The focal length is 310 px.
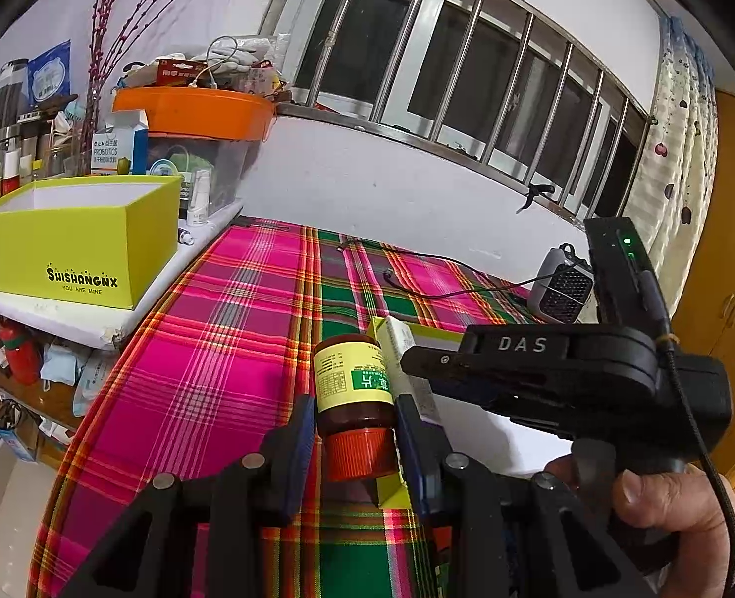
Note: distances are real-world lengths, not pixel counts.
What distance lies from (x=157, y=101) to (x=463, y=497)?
0.555m

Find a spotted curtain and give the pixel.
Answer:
(680, 139)

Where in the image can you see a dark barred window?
[482, 89]

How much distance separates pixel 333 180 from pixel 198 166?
0.991 feet

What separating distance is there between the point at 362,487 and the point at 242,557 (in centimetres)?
13.2

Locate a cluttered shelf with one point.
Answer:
[61, 317]

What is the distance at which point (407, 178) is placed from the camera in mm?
643

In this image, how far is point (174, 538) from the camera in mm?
43

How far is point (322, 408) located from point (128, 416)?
139 mm

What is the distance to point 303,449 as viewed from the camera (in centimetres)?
8.8

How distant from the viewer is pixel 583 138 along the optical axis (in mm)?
609

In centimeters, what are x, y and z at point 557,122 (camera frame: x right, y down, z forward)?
(55.9, -53.0, 65.3)

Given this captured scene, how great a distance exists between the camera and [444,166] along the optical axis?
2.085 ft

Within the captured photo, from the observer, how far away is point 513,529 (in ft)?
0.195

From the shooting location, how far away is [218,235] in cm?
42.1

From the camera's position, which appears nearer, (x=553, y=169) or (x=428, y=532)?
(x=428, y=532)

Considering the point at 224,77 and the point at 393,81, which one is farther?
the point at 393,81

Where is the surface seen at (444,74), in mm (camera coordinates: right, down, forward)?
(194, -557, 582)

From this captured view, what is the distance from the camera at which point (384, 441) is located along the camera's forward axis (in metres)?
0.101

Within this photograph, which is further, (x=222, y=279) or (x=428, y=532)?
(x=222, y=279)
